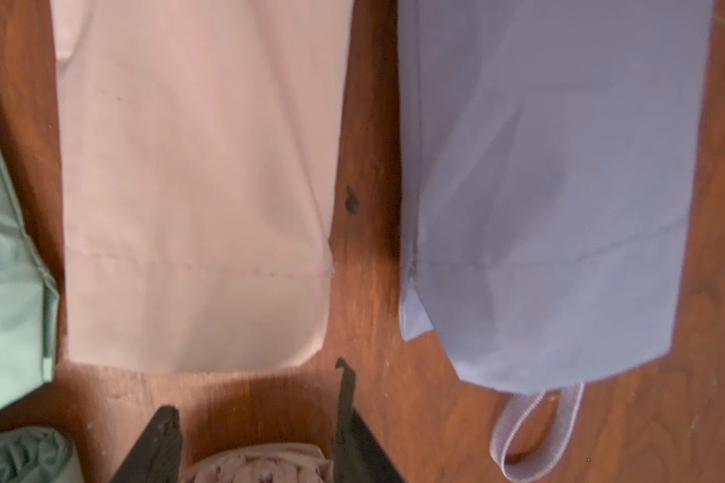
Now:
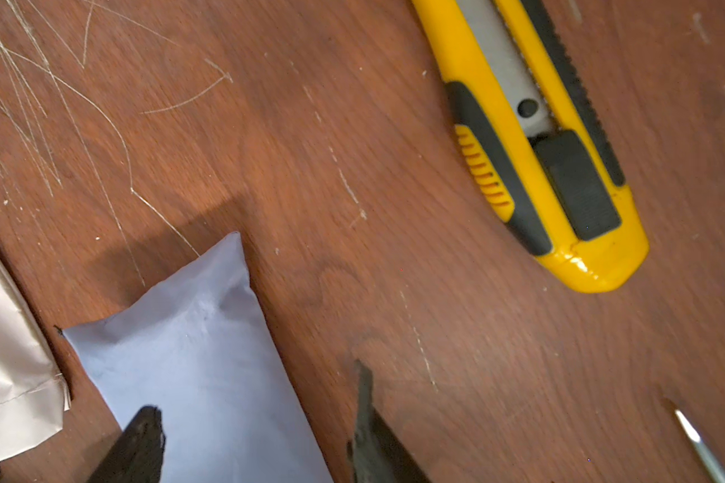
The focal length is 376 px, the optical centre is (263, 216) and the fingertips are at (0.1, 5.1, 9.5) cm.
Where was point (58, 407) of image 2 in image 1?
[314, 314]
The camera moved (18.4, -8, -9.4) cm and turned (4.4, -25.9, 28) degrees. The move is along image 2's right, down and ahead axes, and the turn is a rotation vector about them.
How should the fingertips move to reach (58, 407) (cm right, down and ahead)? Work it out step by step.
Same point in image 1: (314, 314)
Lens distortion: small
Corrected for the turn = (314, 314) rotated by (-4.4, 25.9, -28) degrees = (573, 278)
Shift in x = 573 - 58 = 515 px
Pixels from centre = 573 - 263 = 310 px
Depth = (focal length * move right - pixels from centre * move ahead) / shift = (376 * 18.4 - 310 * (-9.4)) / 515 = (6918.4 - (-2914)) / 515 = 9832.4 / 515 = 19.1 cm
Right of the camera: about -10.4 cm
Down from the camera: about 9.1 cm
From the fingertips = (right, down, depth) - fingertips = (-10.4, 9.1, 19.1) - (0.1, 5.1, 9.5) = (-10.5, 4.0, 9.6) cm
Between the fingers? no
